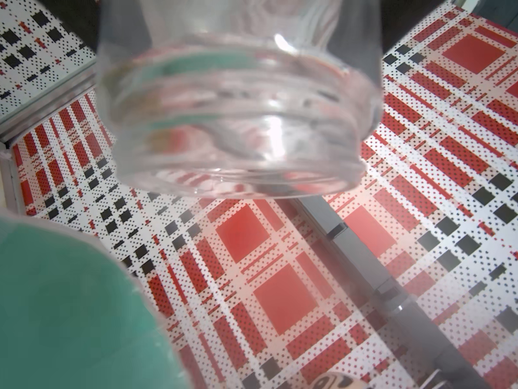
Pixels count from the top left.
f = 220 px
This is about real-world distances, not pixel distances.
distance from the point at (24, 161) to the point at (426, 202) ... 828 millimetres
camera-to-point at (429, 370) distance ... 283 millimetres
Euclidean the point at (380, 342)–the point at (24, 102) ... 844 millimetres
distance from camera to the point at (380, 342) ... 299 millimetres
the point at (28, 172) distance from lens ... 470 millimetres
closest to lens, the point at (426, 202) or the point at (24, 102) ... The point at (426, 202)
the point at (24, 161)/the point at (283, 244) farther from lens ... The point at (24, 161)
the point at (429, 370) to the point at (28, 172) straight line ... 811 millimetres
